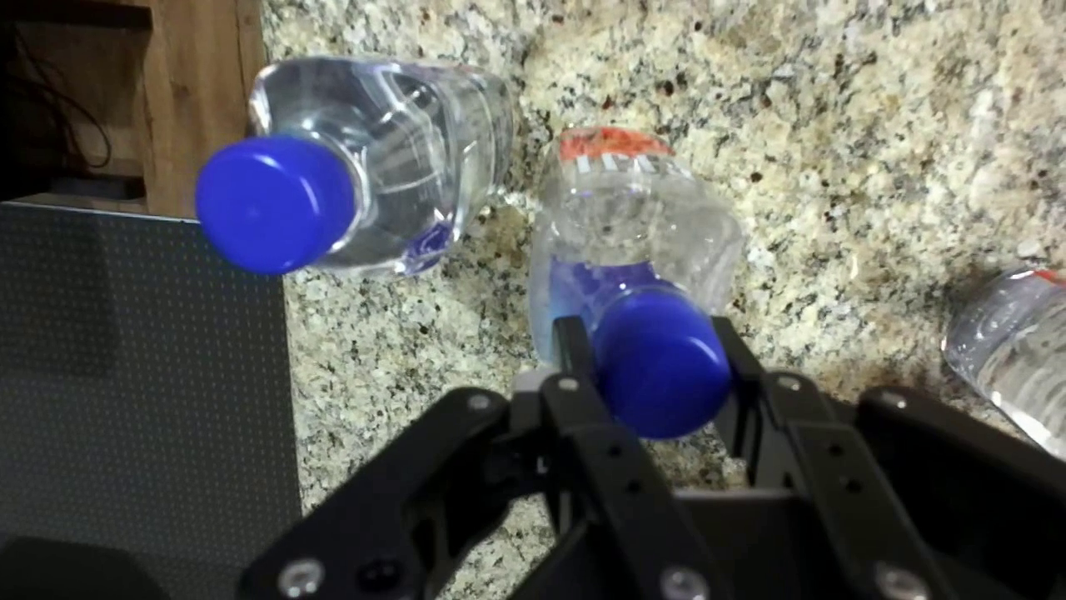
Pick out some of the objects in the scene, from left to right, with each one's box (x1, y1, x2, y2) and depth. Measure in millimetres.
black perforated panel: [0, 206, 299, 598], 1456 mm
clear plastic bottle: [197, 57, 513, 276], 153 mm
clear plastic bottle: [529, 128, 743, 438], 169 mm
clear plastic bottle: [942, 269, 1066, 459], 267 mm

